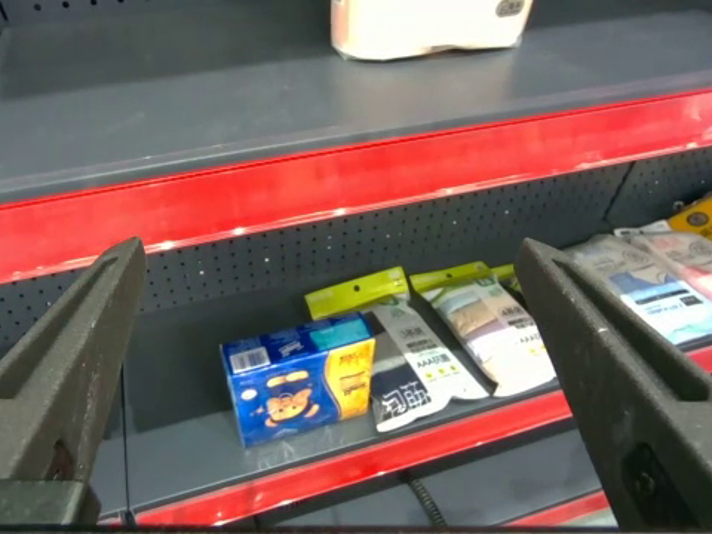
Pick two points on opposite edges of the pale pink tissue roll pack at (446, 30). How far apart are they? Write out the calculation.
Actual span ~ 15.0 cm
Edges: (333, 30), (522, 30)
Span in pixels = 522 - 333 = 189 px
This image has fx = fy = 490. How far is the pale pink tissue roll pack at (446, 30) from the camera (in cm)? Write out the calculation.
Depth = focal length * actual span / span in pixels = 490 * 15.0 / 189 = 38.9 cm
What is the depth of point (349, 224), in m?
0.753
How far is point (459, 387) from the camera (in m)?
0.605
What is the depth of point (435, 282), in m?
0.765
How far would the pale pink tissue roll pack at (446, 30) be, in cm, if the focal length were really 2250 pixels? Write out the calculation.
Depth = focal length * actual span / span in pixels = 2250 * 15.0 / 189 = 178.6 cm
